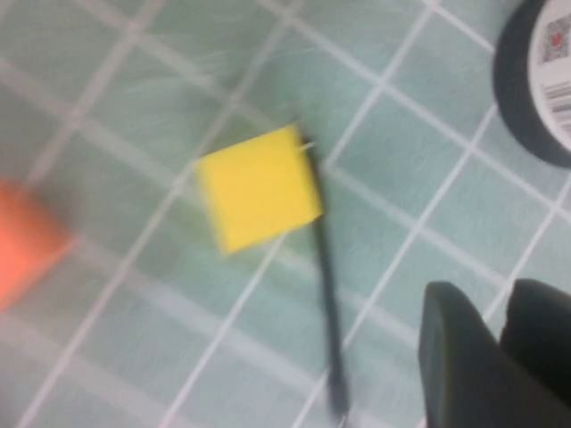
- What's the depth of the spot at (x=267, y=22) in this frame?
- 0.245 metres
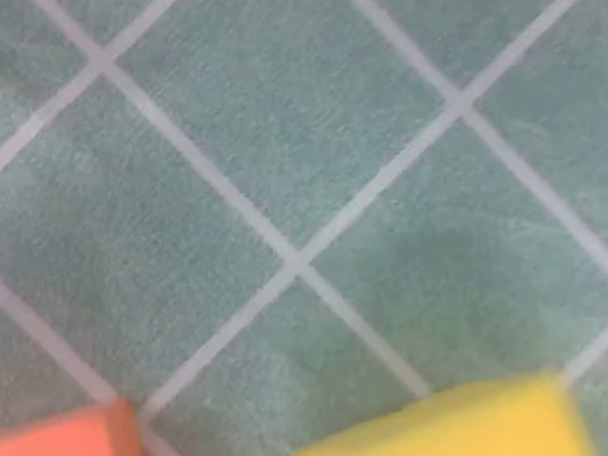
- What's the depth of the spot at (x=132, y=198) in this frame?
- 0.235 metres
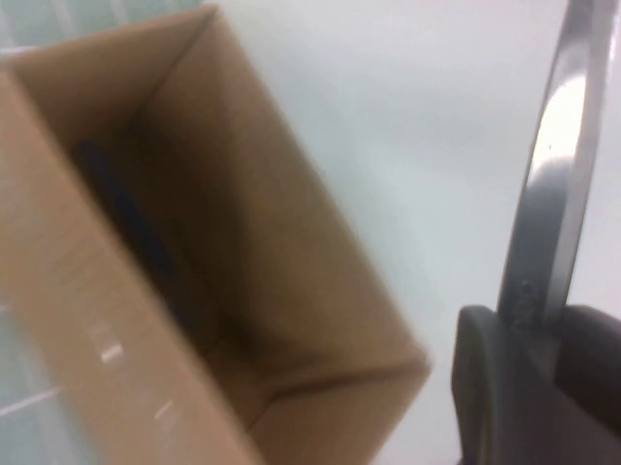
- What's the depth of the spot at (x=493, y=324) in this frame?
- 0.109 metres
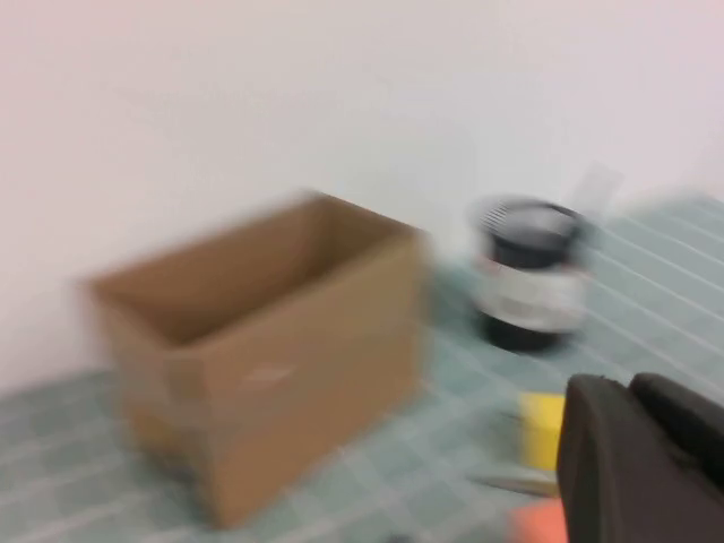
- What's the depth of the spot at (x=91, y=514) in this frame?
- 0.434 metres
